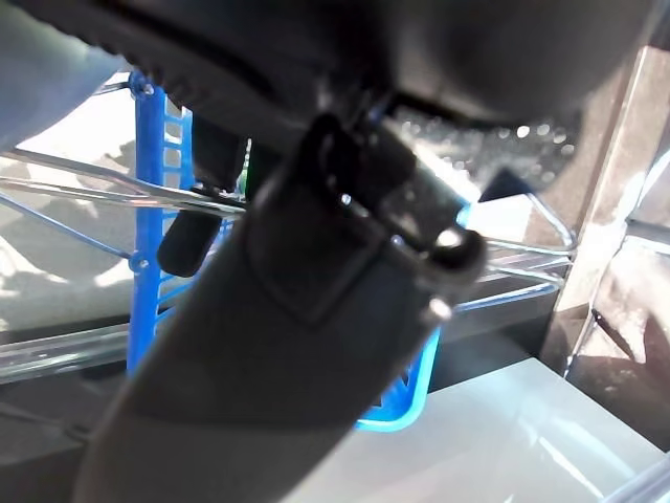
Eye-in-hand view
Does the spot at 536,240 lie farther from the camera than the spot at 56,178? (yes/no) Yes
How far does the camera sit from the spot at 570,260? 770 mm
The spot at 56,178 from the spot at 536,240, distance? 1016 mm
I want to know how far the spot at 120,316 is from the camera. 539 mm
